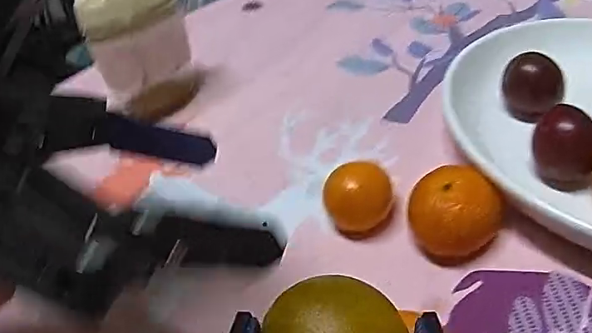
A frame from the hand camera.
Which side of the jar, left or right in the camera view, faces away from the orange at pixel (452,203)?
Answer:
Left
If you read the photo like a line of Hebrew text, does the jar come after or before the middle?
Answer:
After
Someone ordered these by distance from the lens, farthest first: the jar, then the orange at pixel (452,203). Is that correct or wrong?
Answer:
Correct
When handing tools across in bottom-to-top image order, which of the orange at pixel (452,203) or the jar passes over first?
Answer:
The orange
